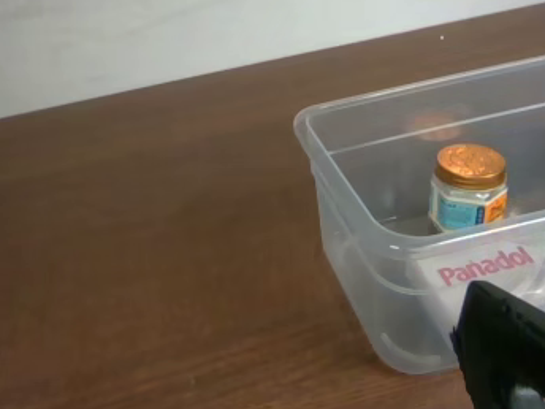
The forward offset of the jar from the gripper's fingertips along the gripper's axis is 0.199 m.
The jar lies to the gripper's right.
